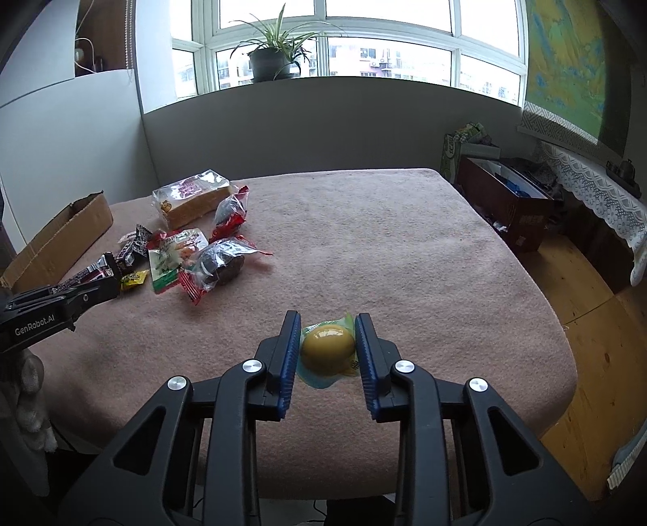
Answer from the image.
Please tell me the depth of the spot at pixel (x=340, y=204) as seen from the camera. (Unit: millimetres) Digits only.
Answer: 319
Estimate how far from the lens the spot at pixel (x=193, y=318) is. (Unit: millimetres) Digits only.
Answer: 180
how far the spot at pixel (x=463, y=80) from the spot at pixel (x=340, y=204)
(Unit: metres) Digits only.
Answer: 1.693
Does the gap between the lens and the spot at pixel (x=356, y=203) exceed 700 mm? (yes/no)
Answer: No.
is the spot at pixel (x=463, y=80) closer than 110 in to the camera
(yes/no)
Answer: Yes.
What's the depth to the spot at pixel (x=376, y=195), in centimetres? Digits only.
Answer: 33.7
